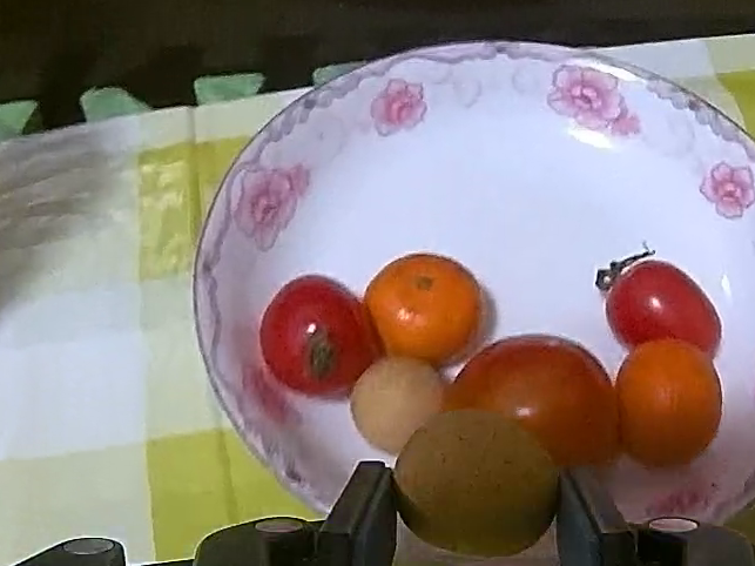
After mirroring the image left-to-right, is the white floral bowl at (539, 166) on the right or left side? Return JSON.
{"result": "left"}
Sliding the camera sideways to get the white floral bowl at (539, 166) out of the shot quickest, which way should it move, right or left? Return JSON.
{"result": "left"}
